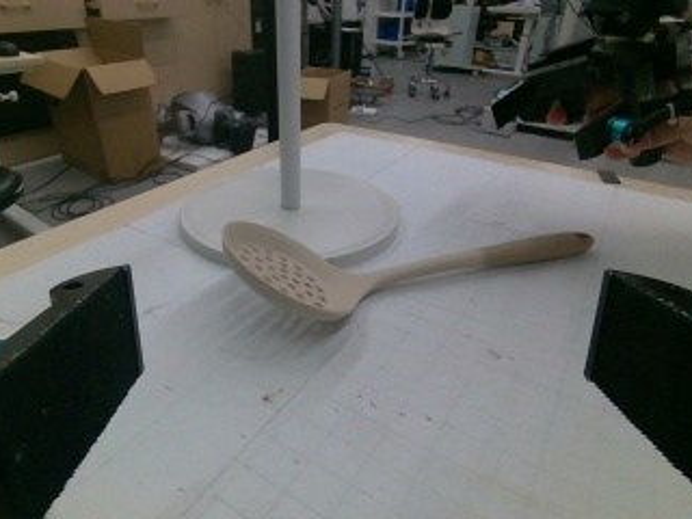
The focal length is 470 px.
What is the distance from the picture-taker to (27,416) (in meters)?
0.06

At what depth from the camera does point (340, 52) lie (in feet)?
10.86

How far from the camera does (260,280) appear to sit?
27.6 cm

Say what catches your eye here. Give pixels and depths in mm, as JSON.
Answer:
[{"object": "spoon", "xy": [344, 282], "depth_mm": 354}]

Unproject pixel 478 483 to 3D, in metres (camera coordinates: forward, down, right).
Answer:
(0.226, 0.106, 0.063)

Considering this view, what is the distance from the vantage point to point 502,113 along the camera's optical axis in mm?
405

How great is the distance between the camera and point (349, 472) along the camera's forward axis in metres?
0.23

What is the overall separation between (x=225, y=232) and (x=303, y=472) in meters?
0.15

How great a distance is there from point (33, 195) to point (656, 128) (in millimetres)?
2249

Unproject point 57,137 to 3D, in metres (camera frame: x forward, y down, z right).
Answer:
(2.260, -0.616, -1.454)

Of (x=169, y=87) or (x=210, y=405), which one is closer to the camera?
(x=210, y=405)

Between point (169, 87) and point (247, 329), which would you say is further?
point (169, 87)

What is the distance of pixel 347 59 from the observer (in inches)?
135.49

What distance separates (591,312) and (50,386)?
0.36m

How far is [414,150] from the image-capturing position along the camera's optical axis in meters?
0.67

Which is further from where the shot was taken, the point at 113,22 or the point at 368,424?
the point at 113,22

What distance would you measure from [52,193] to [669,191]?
219.1 centimetres

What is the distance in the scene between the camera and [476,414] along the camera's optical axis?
262 millimetres
